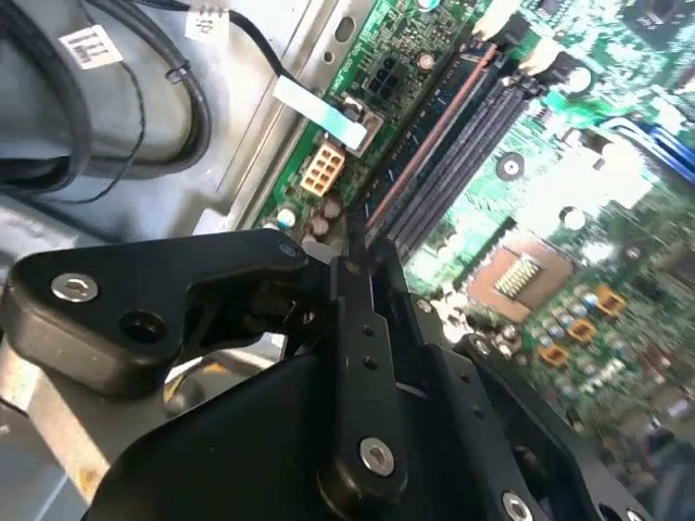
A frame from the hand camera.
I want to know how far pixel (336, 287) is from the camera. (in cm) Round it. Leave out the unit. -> 11
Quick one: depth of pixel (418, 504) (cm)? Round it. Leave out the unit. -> 6
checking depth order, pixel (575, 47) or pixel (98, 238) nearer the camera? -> pixel (575, 47)
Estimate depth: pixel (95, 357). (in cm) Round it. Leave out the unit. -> 6
